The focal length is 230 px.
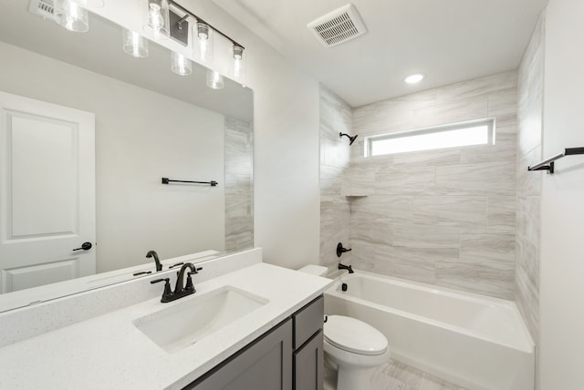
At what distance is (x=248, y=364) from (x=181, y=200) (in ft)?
2.74

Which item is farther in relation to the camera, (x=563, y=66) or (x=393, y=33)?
(x=393, y=33)

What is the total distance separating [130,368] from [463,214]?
2691 mm

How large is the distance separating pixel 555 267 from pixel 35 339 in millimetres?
2205

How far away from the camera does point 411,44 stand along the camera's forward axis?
172cm

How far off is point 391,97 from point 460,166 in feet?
3.45

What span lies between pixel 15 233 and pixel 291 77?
1907 mm

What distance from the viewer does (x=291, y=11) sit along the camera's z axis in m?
1.43

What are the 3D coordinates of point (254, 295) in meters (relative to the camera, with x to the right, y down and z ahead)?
(-0.18, 0.48, 1.08)

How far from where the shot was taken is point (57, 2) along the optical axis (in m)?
0.84

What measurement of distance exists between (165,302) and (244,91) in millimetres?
1306

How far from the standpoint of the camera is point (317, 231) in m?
2.25

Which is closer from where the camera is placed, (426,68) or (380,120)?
(426,68)

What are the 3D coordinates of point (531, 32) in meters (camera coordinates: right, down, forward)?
(1.65, -1.12, 1.56)

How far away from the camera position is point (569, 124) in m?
1.01

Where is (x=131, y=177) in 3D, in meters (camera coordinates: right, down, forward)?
(-0.73, -0.08, 1.03)

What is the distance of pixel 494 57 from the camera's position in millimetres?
1862

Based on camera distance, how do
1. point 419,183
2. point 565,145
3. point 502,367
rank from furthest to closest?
1. point 419,183
2. point 502,367
3. point 565,145

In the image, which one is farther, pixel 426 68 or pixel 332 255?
pixel 332 255

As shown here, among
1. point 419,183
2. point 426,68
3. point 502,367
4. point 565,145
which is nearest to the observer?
point 565,145

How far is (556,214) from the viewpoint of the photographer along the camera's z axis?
3.78 ft

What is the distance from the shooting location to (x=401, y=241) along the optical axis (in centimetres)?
255

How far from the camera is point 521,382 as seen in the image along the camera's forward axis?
57.6 inches
